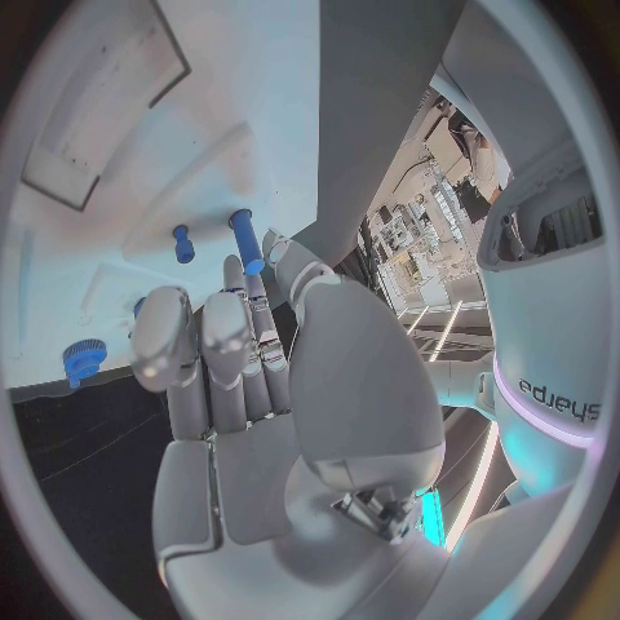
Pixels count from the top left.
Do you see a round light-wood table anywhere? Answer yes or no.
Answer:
no
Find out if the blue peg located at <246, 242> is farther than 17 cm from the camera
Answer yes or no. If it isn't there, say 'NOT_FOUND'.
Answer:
no
